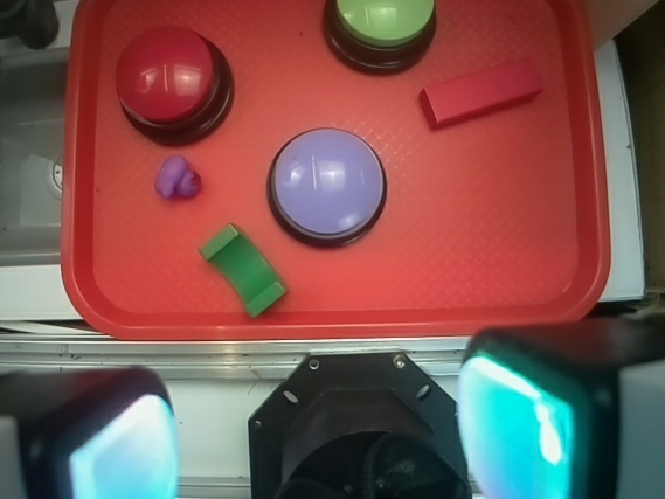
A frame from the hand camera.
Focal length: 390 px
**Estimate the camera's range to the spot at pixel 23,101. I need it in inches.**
11.1 in

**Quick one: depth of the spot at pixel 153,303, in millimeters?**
276 mm

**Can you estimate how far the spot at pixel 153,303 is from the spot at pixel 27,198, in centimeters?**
13.0 cm

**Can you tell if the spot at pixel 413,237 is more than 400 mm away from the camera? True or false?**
false

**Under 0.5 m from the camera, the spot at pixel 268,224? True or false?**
true

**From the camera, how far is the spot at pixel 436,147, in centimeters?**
29.6 cm

